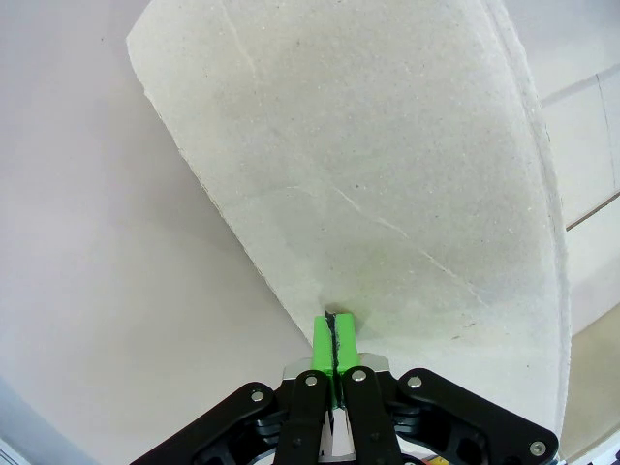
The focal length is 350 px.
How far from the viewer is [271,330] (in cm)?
22.8

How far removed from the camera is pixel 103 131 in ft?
0.527

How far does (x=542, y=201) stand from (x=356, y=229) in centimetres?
6.5

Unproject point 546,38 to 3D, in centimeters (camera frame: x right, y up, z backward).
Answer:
(13.5, 12.2, -14.5)

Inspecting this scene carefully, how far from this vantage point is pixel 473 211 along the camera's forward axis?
10.4cm

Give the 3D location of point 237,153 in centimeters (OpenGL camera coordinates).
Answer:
(-2.9, 3.6, -12.6)

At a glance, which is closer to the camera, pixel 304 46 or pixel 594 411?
pixel 304 46

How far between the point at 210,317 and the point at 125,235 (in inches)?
3.00

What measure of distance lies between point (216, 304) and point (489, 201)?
0.174 metres

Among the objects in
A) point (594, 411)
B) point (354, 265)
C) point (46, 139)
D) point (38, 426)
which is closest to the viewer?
point (354, 265)

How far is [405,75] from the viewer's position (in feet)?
0.283

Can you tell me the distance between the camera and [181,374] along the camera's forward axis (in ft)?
0.805

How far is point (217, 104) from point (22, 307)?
0.246m

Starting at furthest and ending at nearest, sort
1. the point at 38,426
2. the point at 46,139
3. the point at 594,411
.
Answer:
the point at 38,426 > the point at 594,411 > the point at 46,139

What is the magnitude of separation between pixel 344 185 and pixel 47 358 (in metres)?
0.301

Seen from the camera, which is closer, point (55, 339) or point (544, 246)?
point (544, 246)

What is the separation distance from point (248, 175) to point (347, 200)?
4.0cm

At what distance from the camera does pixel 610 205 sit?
0.648 ft

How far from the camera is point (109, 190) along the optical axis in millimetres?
177

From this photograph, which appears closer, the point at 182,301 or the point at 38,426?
the point at 182,301

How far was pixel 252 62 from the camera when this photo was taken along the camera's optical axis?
0.101 m

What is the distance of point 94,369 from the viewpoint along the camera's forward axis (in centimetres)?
24.2

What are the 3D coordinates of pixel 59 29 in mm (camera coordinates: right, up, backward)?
(-143, 123, -129)
